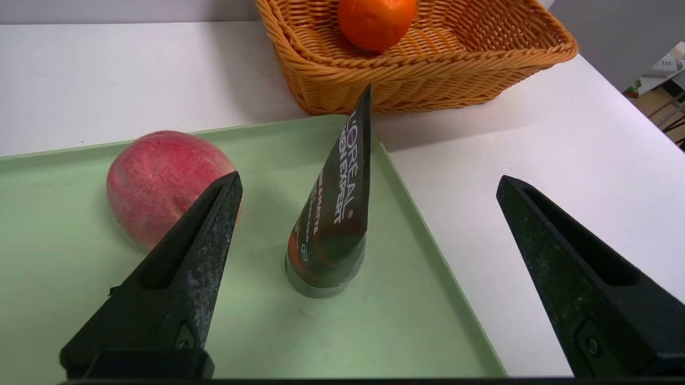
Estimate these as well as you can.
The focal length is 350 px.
Q: Where in the image do you see the black tube, and how far from the camera (in cm)?
A: (332, 224), 14.4 centimeters
Q: Order point (112, 297) and point (372, 309) by distance to the camera: which is closest?
A: Pretty sure it's point (112, 297).
Q: What's the depth of the peach near (155, 182) in this frame?
A: Its depth is about 17.4 centimeters.
